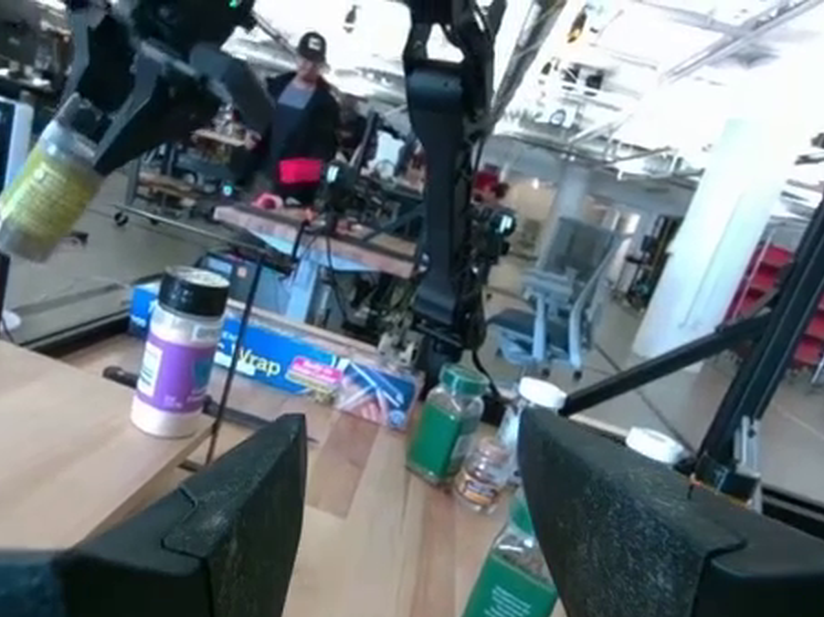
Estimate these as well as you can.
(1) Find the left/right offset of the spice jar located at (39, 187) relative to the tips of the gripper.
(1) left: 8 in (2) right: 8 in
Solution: 1
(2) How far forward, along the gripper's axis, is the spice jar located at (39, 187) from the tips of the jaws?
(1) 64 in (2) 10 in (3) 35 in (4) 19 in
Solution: 2
